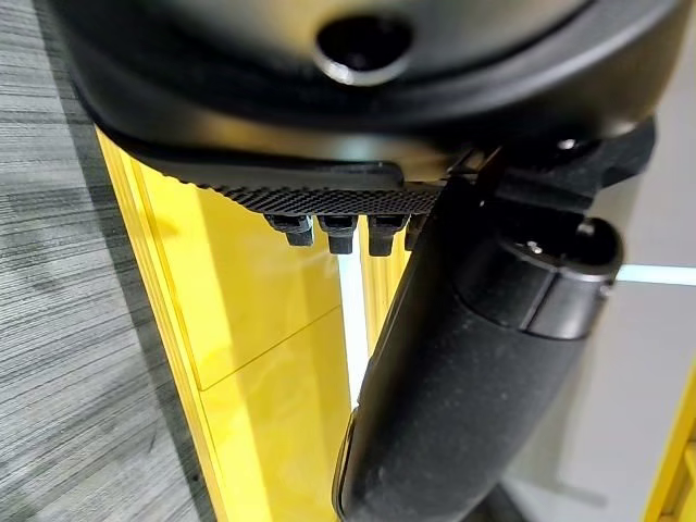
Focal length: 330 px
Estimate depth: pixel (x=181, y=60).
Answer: ~4.7 cm
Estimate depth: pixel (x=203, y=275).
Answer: ~53.4 cm
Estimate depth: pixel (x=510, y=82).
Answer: ~4.6 cm
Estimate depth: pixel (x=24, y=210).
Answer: ~49.5 cm
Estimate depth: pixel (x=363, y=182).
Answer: ~6.9 cm
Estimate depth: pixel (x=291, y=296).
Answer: ~72.4 cm
